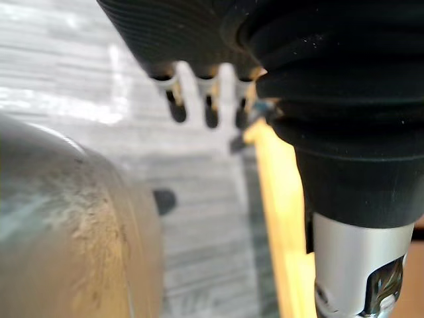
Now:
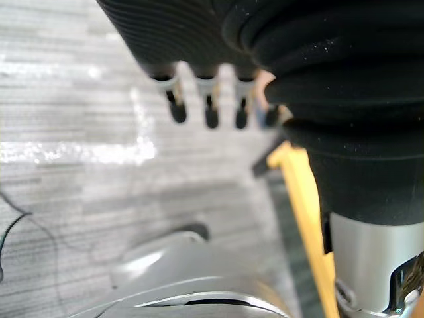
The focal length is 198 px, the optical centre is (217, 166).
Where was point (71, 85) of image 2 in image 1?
[46, 33]
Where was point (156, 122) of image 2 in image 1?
[133, 84]
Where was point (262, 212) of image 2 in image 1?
[233, 187]
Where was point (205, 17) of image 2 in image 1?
on the gripper
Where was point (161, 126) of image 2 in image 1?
[139, 89]
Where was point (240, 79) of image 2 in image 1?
on the gripper
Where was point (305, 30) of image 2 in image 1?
on the gripper
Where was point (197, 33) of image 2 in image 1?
on the gripper
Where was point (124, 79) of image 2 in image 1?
[105, 34]
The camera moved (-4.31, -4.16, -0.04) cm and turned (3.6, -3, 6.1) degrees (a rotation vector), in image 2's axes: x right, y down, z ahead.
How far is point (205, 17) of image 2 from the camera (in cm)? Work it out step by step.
Same point in image 1: it moves with the camera, so can't triangulate
Estimated depth: about 6.8 cm
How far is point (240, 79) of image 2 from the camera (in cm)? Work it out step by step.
Same point in image 1: it moves with the camera, so can't triangulate
Estimated depth: about 12.7 cm
